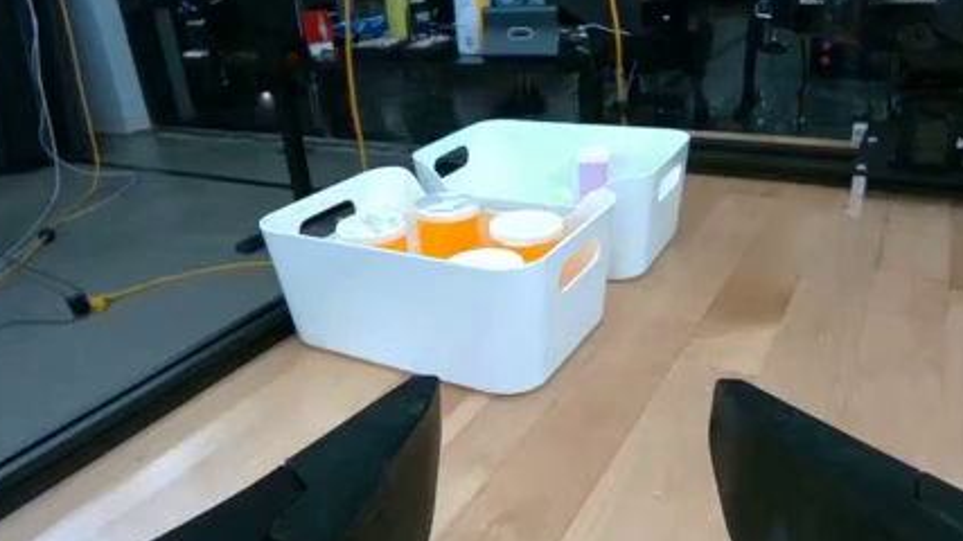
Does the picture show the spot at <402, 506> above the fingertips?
No.
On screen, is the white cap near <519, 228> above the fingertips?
Yes.
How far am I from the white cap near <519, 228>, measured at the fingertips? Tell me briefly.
roughly 346mm
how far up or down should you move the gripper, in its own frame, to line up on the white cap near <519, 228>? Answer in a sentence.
It's 63mm down in the gripper's frame.
